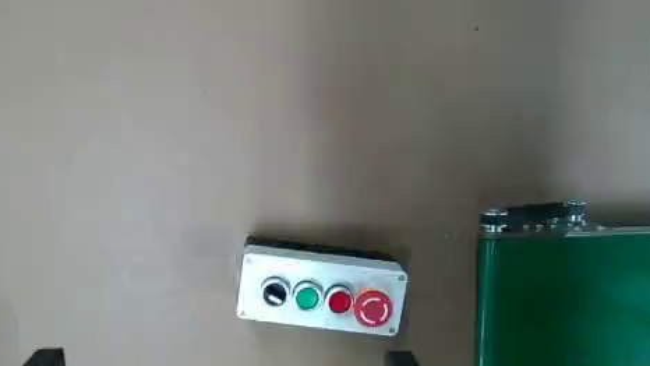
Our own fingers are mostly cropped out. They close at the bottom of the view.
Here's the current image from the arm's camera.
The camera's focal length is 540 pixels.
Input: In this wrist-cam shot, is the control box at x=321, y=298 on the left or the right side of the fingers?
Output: Right
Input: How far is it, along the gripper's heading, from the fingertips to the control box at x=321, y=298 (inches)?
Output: 15.1 inches
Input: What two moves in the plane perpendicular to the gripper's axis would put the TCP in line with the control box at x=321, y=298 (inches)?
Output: Right by 2.6 inches, down by 4.5 inches
